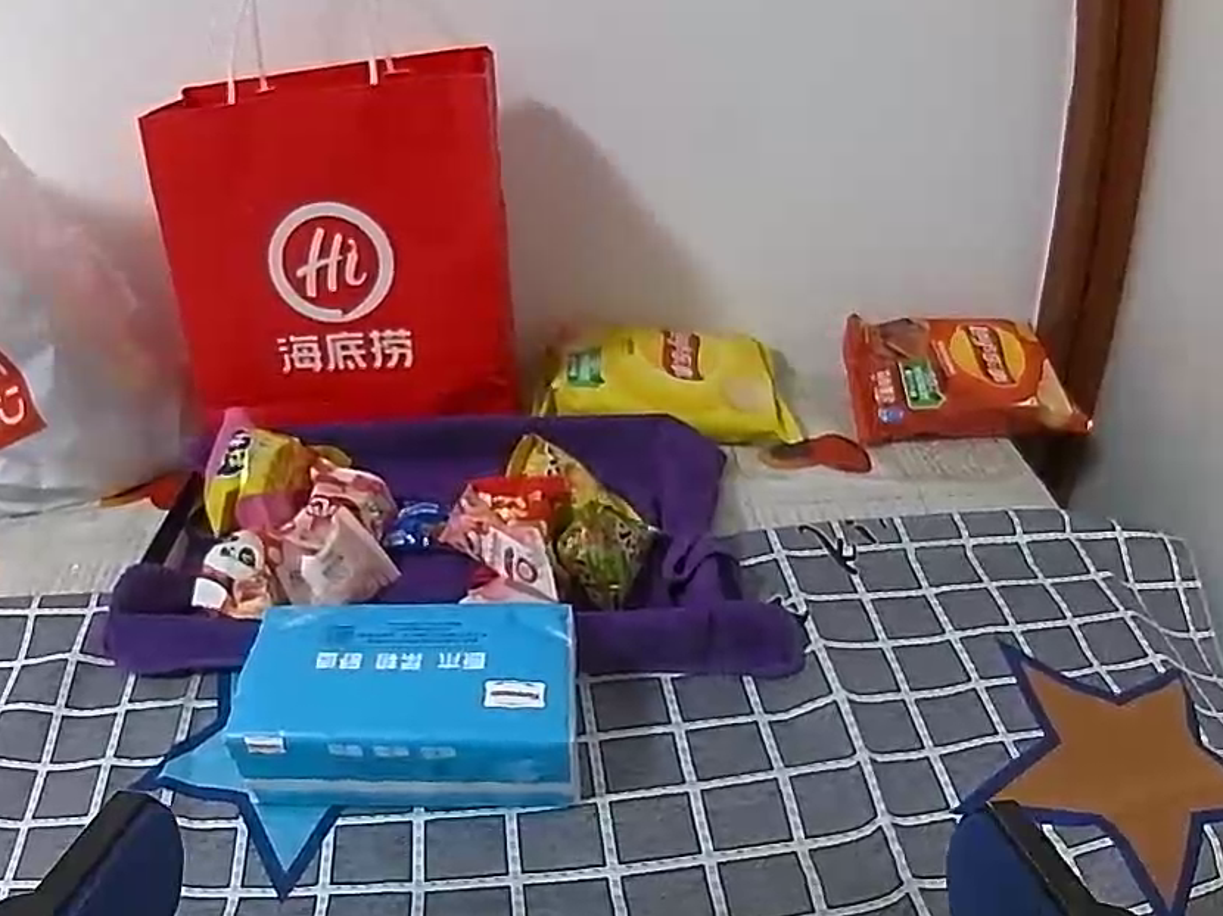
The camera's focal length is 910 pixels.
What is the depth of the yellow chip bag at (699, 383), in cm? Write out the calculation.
Real span ≈ 17.2 cm
Endpoints: (555, 358), (789, 400)
Span in the image = √((789 − 555)² + (400 − 358)²) = 238 px
Depth = focal length × real span ÷ span in the image = 910 × 17.2 ÷ 238 = 65.8 cm
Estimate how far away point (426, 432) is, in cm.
61.3
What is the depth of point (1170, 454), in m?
0.586
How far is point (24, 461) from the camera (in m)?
0.575
